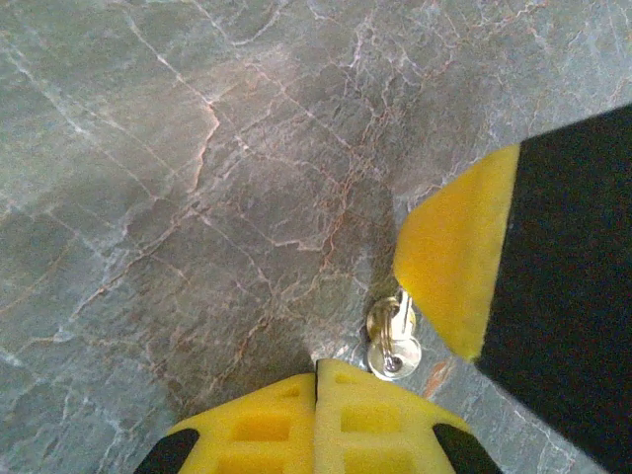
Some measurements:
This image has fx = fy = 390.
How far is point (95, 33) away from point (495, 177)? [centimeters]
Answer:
7.7 centimeters.
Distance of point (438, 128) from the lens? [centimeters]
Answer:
11.4 centimeters.
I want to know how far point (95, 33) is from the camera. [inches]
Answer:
2.9 inches.
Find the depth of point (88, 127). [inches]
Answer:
2.9 inches.
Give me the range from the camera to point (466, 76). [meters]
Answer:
0.119 meters.
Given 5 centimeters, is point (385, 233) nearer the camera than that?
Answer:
No.
